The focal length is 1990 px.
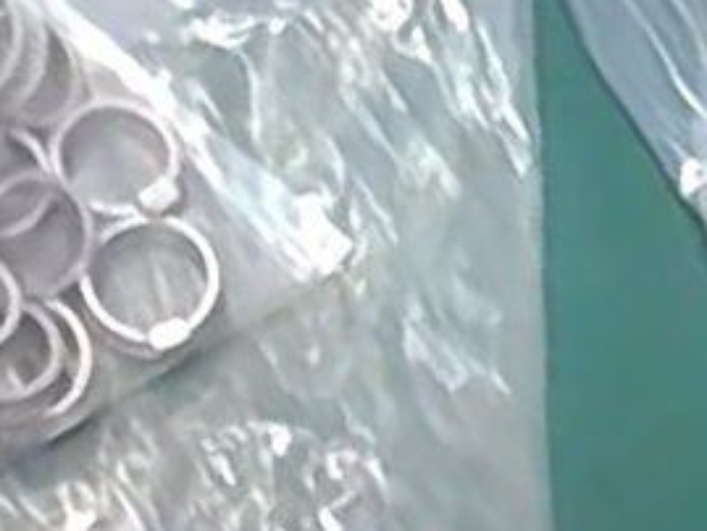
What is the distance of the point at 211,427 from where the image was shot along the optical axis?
0.36 metres

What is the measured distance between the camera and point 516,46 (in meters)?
0.39

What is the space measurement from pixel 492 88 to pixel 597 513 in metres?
0.08

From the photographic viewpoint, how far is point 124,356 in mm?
365

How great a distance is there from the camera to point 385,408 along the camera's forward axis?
36.3cm

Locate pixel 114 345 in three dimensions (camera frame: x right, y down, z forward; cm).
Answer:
(-4.4, 1.5, 36.4)

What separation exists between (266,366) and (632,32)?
0.10 m

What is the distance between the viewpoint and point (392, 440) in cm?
36.1

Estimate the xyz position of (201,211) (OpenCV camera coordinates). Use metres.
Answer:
(-0.029, -0.010, 0.379)

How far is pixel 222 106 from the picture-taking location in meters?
0.39

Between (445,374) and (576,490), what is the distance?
31 mm

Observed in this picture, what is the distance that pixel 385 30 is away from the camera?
39.6 cm

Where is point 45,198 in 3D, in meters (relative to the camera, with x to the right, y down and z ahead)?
(-0.058, -0.013, 0.370)

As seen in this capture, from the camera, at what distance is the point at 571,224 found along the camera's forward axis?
0.38 m

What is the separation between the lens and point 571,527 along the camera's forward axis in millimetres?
363
